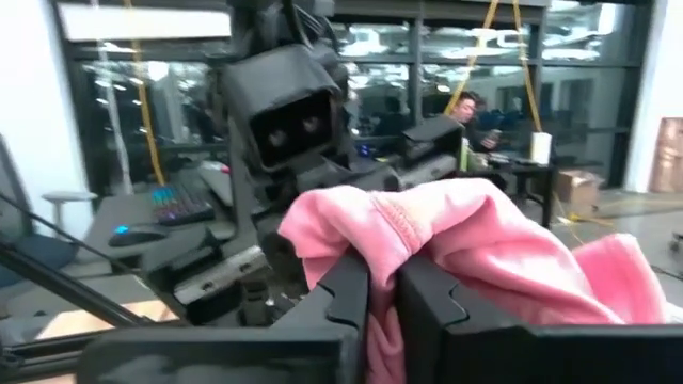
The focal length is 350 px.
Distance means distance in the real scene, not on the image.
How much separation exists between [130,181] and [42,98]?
0.95 meters

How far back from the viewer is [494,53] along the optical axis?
3689mm

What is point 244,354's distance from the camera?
35 millimetres

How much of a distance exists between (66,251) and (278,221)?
6.526 feet

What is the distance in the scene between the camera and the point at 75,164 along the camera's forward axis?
2.94 m

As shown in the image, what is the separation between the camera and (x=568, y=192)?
3618mm

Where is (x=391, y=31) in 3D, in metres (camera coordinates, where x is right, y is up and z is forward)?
(0.425, 1.611, 3.471)

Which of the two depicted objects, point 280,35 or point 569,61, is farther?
point 569,61

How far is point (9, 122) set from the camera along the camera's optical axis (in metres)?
2.51

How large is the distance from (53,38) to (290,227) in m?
3.79

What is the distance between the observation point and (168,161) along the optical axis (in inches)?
133.50

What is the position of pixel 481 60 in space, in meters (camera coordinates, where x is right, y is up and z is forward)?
(1.417, 1.402, 3.677)

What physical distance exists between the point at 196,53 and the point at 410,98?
2.15m

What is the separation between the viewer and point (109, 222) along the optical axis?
937 millimetres

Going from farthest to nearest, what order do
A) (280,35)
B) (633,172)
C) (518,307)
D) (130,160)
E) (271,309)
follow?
(633,172)
(130,160)
(271,309)
(280,35)
(518,307)

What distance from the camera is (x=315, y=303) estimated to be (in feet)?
0.22

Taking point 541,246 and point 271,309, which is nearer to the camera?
point 541,246

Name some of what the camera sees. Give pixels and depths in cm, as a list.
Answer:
- pink cloth [481, 245]: 10.5 cm
